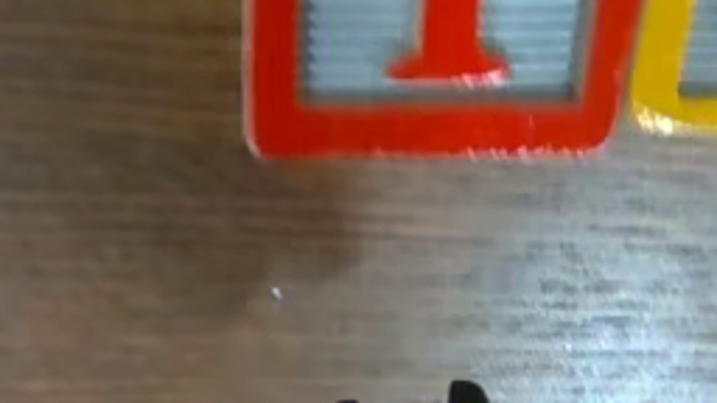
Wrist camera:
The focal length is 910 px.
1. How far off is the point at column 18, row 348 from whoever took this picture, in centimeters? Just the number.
11.1
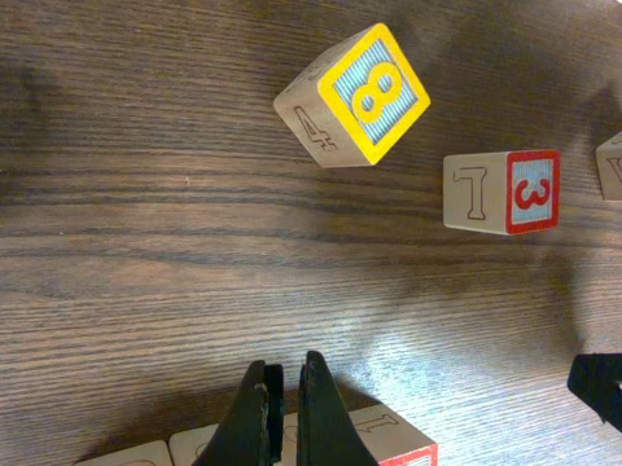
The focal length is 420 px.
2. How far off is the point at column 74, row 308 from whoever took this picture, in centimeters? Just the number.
12.0
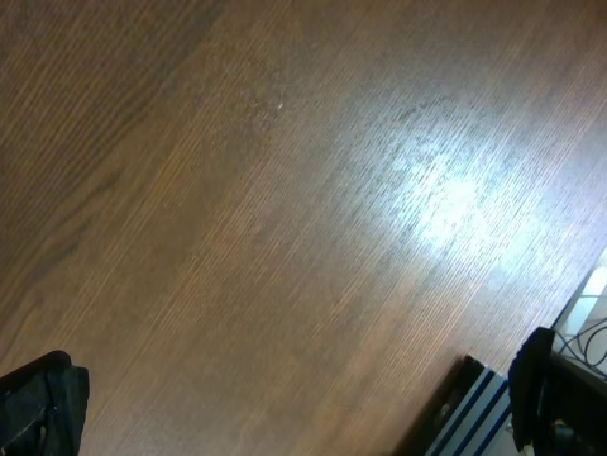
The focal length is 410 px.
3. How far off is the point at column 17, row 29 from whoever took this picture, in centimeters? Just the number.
22.5
